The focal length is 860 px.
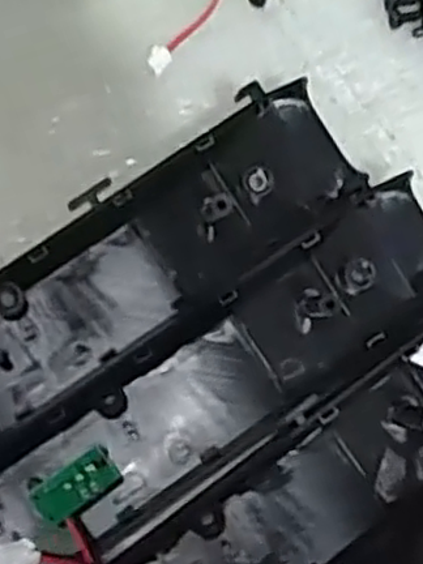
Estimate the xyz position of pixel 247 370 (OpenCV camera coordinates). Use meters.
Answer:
(0.014, 0.033, 0.323)

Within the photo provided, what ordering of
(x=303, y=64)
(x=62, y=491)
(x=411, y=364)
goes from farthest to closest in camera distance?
(x=303, y=64)
(x=411, y=364)
(x=62, y=491)

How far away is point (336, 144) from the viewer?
0.346 metres

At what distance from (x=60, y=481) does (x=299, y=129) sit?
162mm

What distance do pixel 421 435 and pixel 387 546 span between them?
43 mm

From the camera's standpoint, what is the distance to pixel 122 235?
33.7 centimetres

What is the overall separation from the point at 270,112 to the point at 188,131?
34mm

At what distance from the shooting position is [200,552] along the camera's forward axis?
30.5 centimetres

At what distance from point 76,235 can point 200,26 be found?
103 millimetres

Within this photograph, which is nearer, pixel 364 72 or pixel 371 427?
pixel 371 427

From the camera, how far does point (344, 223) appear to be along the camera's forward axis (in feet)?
1.091

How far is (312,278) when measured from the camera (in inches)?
13.09

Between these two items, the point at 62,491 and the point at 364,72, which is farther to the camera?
the point at 364,72

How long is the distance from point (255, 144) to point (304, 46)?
0.052 meters

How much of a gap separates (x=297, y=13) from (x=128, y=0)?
70 millimetres

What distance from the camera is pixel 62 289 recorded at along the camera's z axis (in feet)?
1.080

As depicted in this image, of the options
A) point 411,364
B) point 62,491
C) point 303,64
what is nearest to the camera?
point 62,491

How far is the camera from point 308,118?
0.342 meters

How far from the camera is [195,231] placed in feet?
1.109

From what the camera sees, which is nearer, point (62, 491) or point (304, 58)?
point (62, 491)

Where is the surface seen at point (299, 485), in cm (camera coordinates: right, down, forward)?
(3.3, 7.5, 31.5)

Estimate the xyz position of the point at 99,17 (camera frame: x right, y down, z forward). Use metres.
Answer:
(-0.046, -0.109, 0.363)

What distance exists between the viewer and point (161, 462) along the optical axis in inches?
12.37
